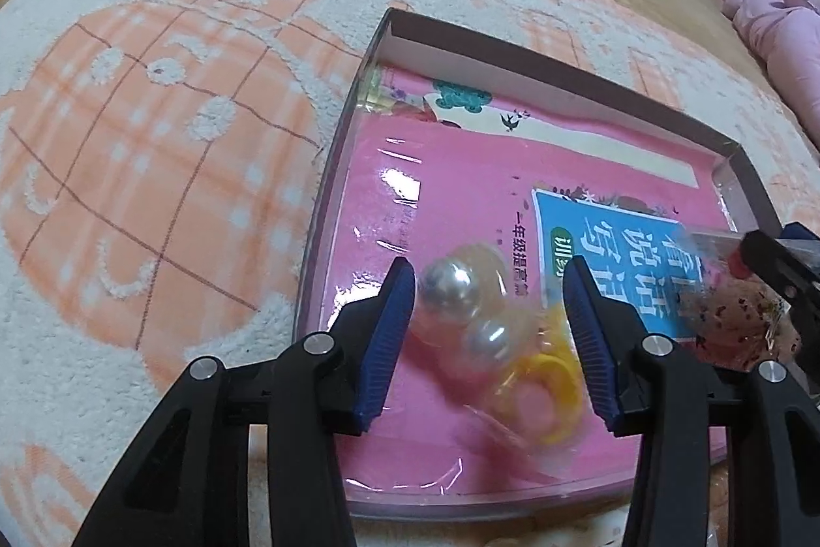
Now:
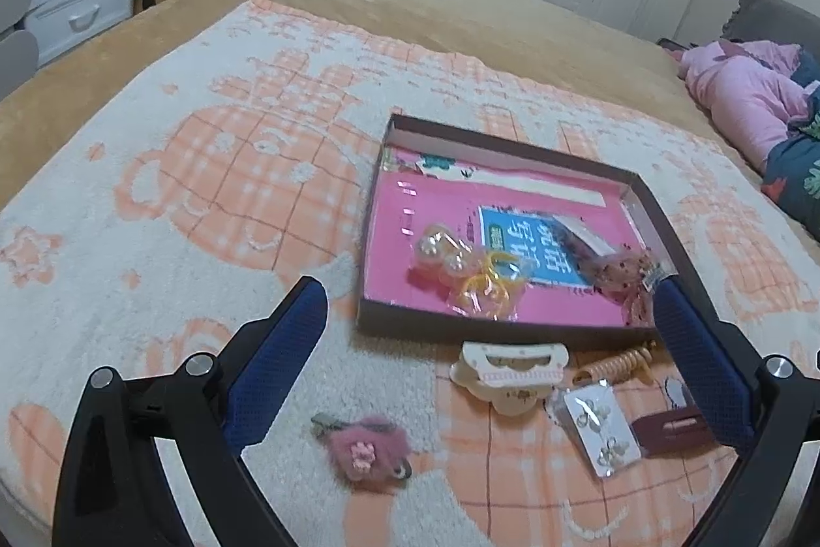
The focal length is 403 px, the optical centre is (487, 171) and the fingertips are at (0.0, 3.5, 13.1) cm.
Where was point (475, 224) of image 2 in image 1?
[527, 228]
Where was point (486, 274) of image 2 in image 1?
[556, 359]
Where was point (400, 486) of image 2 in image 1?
out of view
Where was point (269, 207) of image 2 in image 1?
[141, 197]
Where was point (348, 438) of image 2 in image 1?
out of view
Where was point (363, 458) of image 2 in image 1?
out of view
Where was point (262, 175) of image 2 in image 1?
[144, 126]
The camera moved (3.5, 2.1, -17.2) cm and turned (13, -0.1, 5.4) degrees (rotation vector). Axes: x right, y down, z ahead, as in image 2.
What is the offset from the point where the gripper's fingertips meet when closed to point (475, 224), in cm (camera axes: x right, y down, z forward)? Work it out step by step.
In image 1: (527, 228)
Lens distortion: small
Corrected for the turn = (527, 228) rotated by (-13, 0.1, -5.4) degrees = (540, 322)
Parallax in y = 322 - 224 = 98 px
Pixels from centre = 322 - 171 = 151 px
Depth = (focal length · move down - pixels from centre · move ahead) / parallax = (403 · 2.1 - 151 · (-17.2)) / 98 = (846.3 - (-2597.2)) / 98 = 3443.5 / 98 = 35.1 cm
Right of the camera = (x - centre x) · depth / focal length = (475 - 487) · 35.1 / 403 = -1.0 cm
Down from the camera = (y - centre y) · depth / focal length = (224 - 171) · 35.1 / 403 = 4.6 cm
From the fingertips = (right, down, depth) - fingertips = (-1.0, 4.6, 35.1) - (0.0, 3.5, 13.1) = (-1.0, 1.1, 22.0) cm
Would the fingertips close on that exact spot? no
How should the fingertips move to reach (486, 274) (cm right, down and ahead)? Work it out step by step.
In image 1: (556, 359)
Lens distortion: noticeable, but triangulation still works here
Corrected for the turn = (556, 359) rotated by (-13, 0.1, -5.4) degrees = (592, 477)
Parallax in y = 477 - 274 = 203 px
Pixels from centre = 477 - 171 = 306 px
Depth = (focal length · move down - pixels from centre · move ahead) / parallax = (403 · 2.1 - 306 · (-17.2)) / 203 = (846.3 - (-5263.2)) / 203 = 6109.5 / 203 = 30.1 cm
Right of the camera ≈ -0.1 cm
Down from the camera ≈ 7.9 cm
From the fingertips = (right, down, depth) - fingertips = (-0.1, 7.9, 30.1) - (0.0, 3.5, 13.1) = (-0.1, 4.4, 17.0) cm
Would the fingertips close on that exact spot? no
